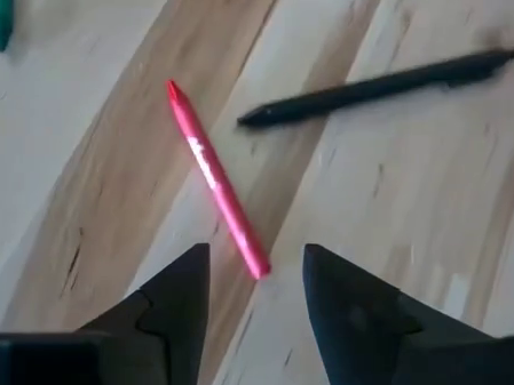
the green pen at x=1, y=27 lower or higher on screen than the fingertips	Higher.
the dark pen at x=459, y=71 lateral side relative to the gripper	Right.
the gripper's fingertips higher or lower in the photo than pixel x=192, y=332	Higher.
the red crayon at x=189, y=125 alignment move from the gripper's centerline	Left: 2.6 centimeters and up: 3.2 centimeters.
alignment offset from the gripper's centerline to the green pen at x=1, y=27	Left: 10.0 centimeters and up: 6.9 centimeters.
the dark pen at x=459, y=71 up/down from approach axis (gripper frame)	Up: 5.3 centimeters.
